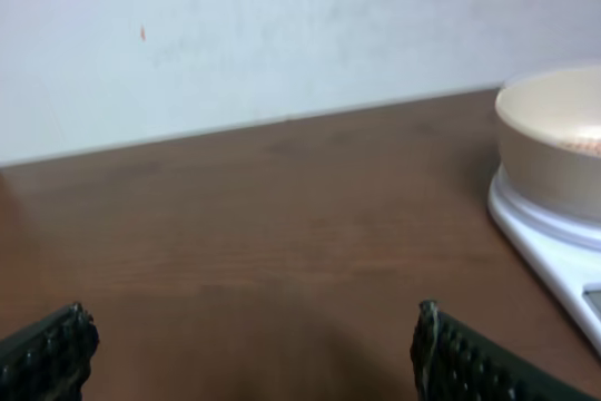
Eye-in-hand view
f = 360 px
Q1. Is the white scale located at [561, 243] beyond where the jaws end up after a 92 millimetres advance along their pointing direction?
A1. Yes

Q2. What direction, left or right, puts the gripper in line with the bowl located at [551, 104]?
A2. right

Q3. How far away from the viewer does the bowl sit in mm? Number only.
A3. 321

Q4. how much up/down does the arm need to go, in the tool frame, to face the bowl straight on
In mm, please. Number only. Positive means down.
A4. -9

